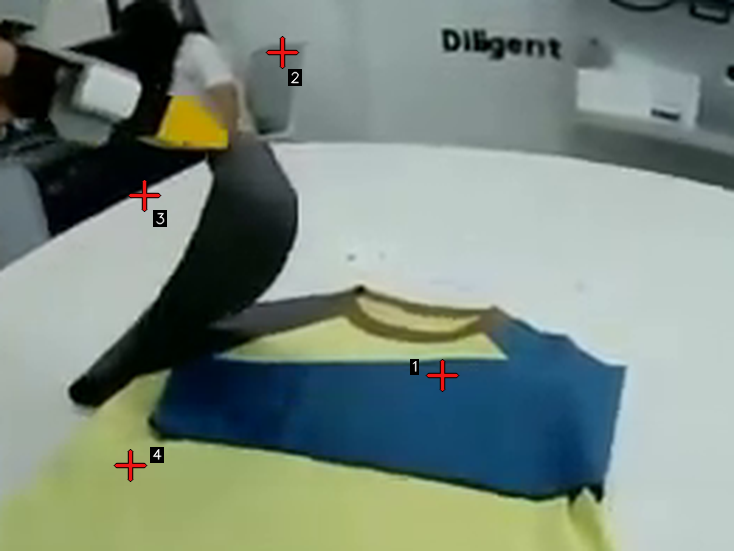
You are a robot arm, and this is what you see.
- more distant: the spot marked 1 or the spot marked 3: spot marked 3
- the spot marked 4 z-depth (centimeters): 32.9
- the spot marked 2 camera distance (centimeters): 222.1
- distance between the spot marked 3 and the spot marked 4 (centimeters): 72.1
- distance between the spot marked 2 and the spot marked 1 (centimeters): 208.6
